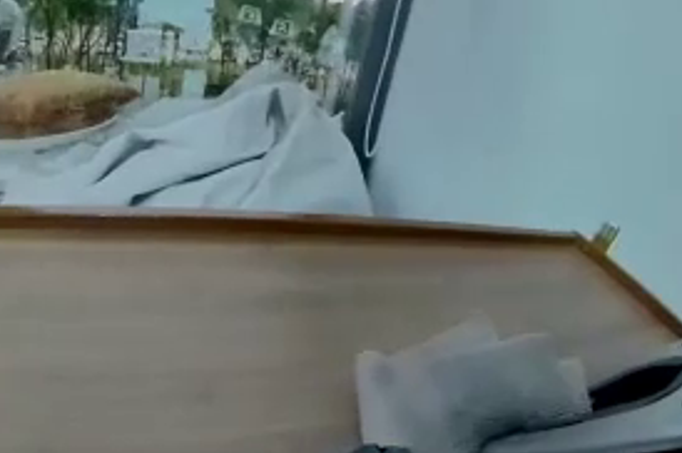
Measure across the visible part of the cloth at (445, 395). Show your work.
Physical span ~ 9.8 cm
Opposite edges: (359, 422), (571, 358)
Span in pixels = sqrt((571 - 359)**2 + (422 - 358)**2) = 221 px
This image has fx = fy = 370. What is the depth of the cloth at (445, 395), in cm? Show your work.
Distance from the camera = focal length * physical span / span in pixels = 370 * 9.8 / 221 = 16.4 cm
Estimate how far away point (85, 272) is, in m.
0.203
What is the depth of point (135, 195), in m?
0.460
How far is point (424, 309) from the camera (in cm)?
26.0
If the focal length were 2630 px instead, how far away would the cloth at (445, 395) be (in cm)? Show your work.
Distance from the camera = focal length * physical span / span in pixels = 2630 * 9.8 / 221 = 116.6 cm
